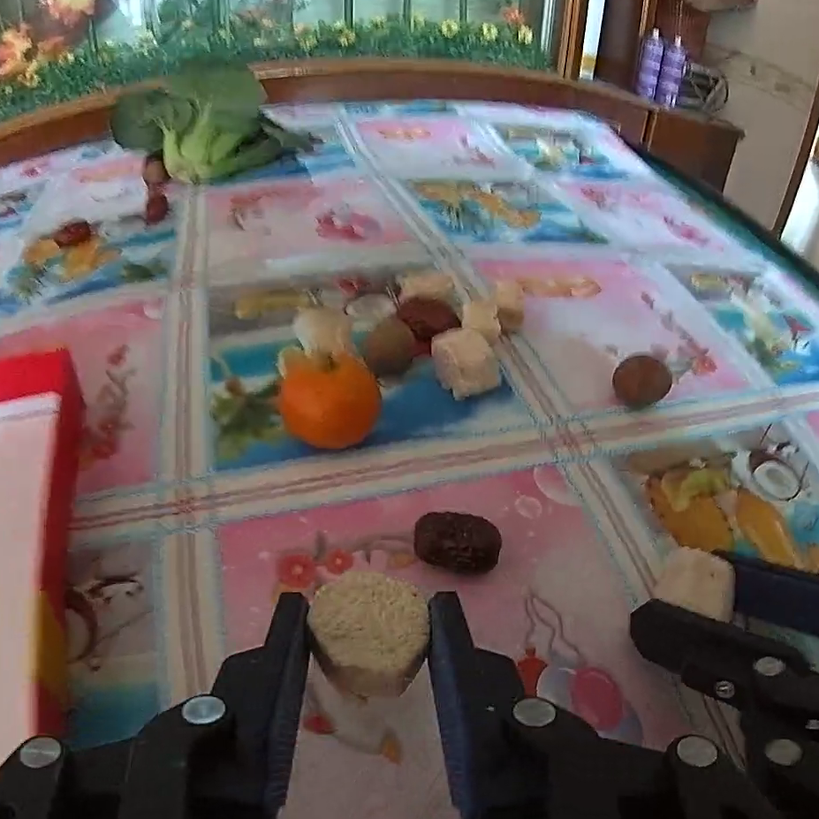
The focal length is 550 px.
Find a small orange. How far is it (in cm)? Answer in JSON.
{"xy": [328, 399], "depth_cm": 17.8}
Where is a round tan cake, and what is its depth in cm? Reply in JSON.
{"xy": [367, 618], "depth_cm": 11.1}
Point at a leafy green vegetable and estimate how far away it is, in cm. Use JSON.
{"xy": [210, 128], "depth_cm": 34.6}
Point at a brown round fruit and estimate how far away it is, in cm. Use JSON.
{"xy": [642, 379], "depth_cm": 20.4}
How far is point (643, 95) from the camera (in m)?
1.101
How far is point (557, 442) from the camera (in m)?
0.202
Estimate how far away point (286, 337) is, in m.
0.240
